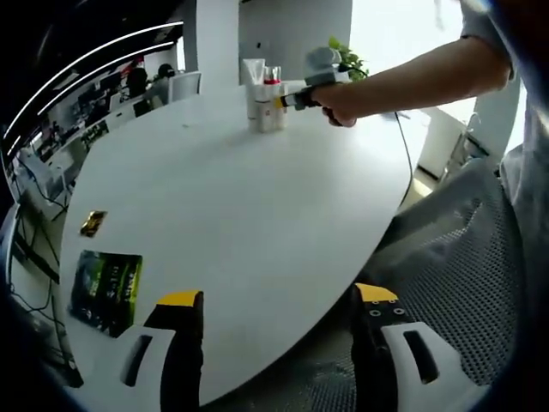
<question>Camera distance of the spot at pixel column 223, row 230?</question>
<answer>21.7 cm</answer>
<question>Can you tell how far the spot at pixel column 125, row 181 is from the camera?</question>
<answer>28.8 cm</answer>
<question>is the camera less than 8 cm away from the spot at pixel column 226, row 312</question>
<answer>No</answer>
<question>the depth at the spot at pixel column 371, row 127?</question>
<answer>51.6 cm</answer>
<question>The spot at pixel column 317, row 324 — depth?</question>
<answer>14.3 cm</answer>
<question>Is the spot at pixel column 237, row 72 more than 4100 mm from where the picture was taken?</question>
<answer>No</answer>
